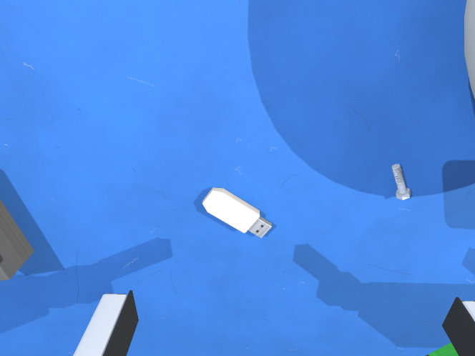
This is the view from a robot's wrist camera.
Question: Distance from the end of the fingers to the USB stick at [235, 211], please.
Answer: About 110 millimetres

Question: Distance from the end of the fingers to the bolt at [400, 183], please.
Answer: About 130 millimetres

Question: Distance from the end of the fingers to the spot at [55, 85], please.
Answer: About 172 millimetres

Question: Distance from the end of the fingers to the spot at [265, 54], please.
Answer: About 128 millimetres

